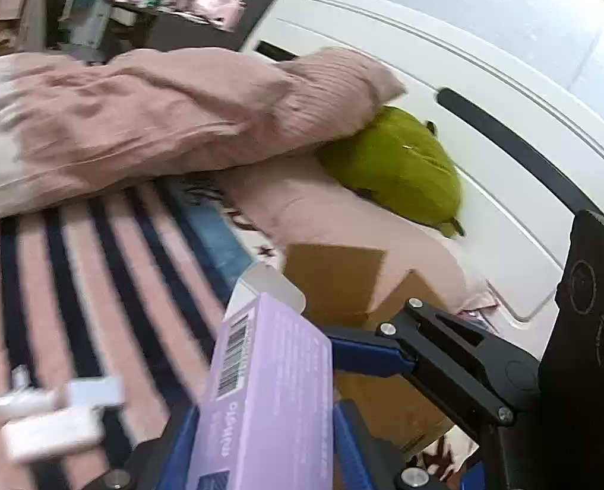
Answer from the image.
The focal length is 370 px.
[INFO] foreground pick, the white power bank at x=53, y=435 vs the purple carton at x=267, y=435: the purple carton
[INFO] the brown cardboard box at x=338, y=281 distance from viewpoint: 34.8 cm
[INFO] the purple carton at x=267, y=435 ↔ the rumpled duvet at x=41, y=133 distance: 48.2 cm
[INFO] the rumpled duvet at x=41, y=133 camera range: 37.4 cm
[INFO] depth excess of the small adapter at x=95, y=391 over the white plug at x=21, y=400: 5.4 cm
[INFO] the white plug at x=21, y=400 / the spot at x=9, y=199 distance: 27.4 cm
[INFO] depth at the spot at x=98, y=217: 47.7 cm
